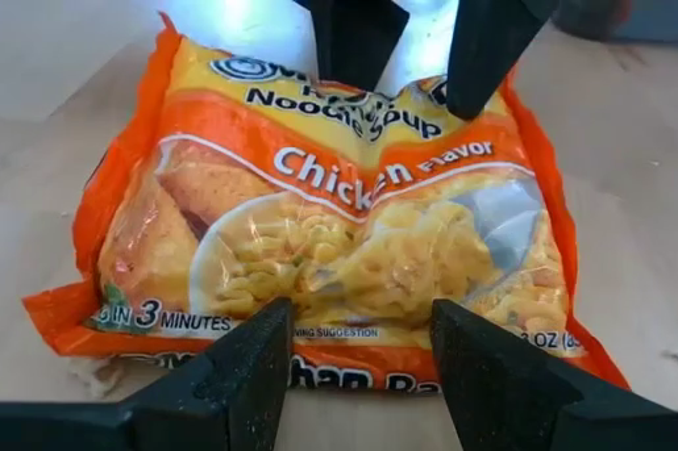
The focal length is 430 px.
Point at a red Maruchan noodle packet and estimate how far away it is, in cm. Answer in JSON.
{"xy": [291, 186], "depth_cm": 11.3}
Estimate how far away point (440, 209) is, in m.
0.113
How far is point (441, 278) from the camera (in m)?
0.108
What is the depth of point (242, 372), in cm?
6.7
